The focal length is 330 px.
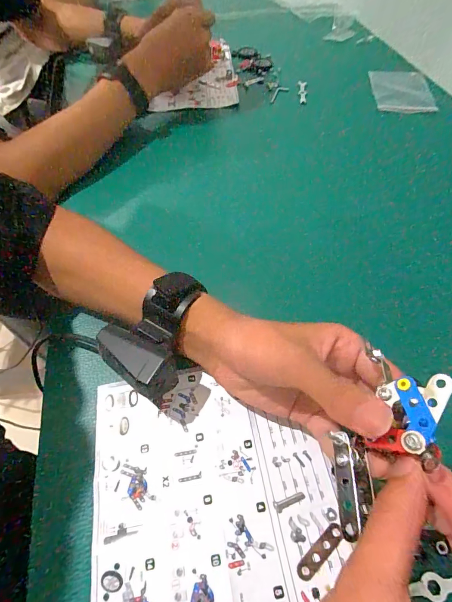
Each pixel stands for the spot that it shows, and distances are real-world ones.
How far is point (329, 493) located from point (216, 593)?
9.3 cm

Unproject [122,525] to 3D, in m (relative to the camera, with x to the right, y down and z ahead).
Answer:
(-0.069, 0.151, 0.223)

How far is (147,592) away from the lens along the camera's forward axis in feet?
0.670

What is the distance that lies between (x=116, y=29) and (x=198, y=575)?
0.780m

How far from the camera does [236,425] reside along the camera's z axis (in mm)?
256

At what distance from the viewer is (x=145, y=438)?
9.96 inches

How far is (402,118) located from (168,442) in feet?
1.867

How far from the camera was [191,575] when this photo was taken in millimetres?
207

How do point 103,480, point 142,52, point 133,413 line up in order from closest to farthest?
1. point 103,480
2. point 133,413
3. point 142,52

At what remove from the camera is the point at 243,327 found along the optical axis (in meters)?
0.232

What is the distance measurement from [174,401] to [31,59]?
1044 millimetres

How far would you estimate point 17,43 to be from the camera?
84.2 centimetres

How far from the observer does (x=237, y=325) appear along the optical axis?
235 millimetres

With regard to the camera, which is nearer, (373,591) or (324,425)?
(373,591)

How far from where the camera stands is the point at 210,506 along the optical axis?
0.226m

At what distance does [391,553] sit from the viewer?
0.133m

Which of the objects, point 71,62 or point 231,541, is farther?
point 71,62

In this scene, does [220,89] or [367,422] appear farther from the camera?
[220,89]

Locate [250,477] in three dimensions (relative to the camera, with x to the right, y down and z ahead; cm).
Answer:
(1.7, 12.6, 23.7)

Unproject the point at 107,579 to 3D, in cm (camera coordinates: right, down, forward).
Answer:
(-7.4, 17.4, 20.8)

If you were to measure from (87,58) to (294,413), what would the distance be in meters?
0.740

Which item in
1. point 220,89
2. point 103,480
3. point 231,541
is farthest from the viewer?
point 220,89

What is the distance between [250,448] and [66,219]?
256 millimetres
